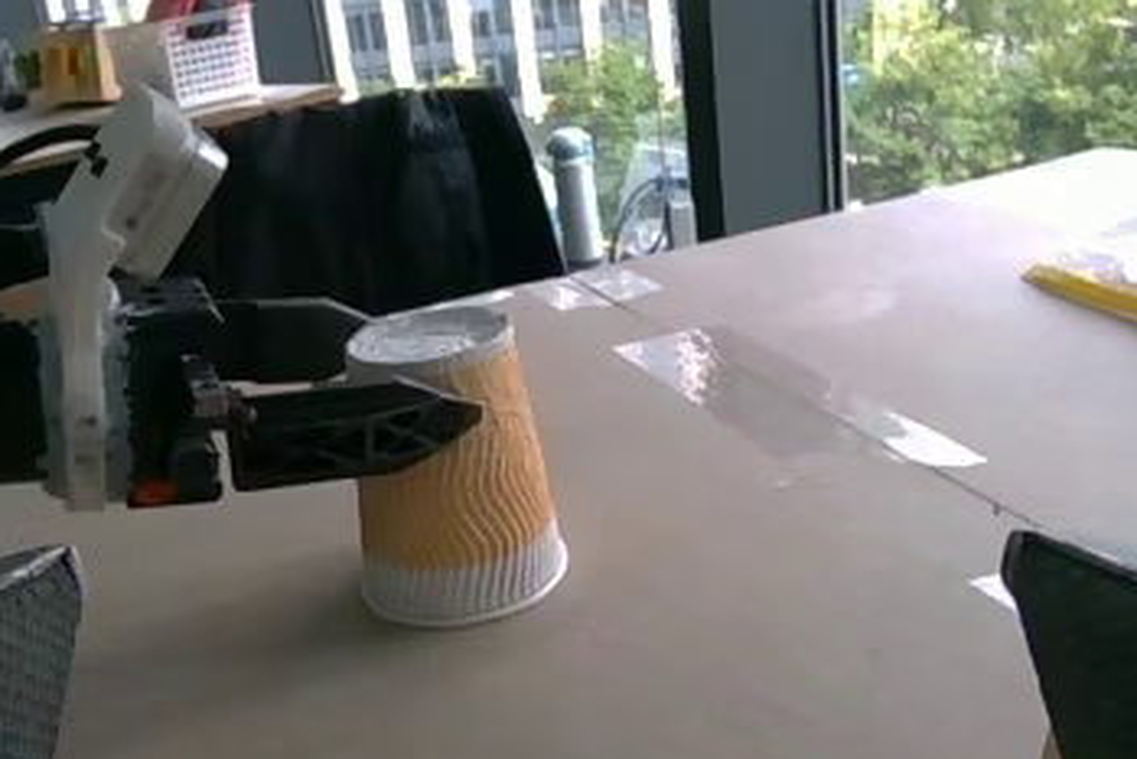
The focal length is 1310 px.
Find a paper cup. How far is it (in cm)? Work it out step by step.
Pixel: (457, 535)
Edge pixels: (448, 307), (467, 623)
Span in the image = √((467 - 448)² + (623 - 307)²) = 317 px
True span ≈ 9.9 cm
Distance from the camera = focal length · true span / span in the image = 1310 · 9.9 / 317 = 40.9 cm
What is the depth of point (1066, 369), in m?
0.51
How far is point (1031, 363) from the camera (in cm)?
52.6
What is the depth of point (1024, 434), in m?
0.46
